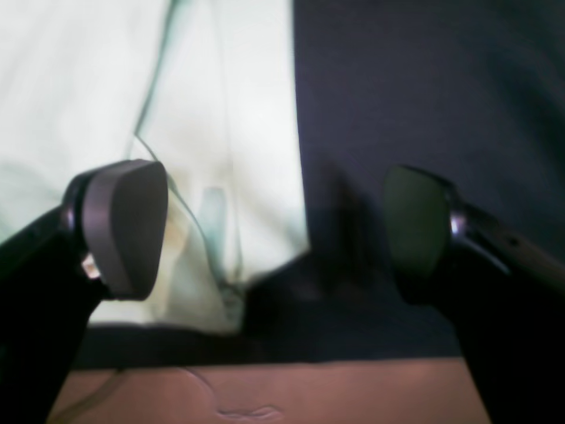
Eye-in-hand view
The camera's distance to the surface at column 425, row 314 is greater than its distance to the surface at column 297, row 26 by 44 mm.
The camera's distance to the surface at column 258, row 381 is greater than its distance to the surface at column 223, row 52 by 54 mm.
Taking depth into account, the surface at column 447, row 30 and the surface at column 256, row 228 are 154 mm apart.
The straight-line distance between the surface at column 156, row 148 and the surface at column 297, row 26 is 103 mm.
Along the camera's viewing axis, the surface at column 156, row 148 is 183 mm out.
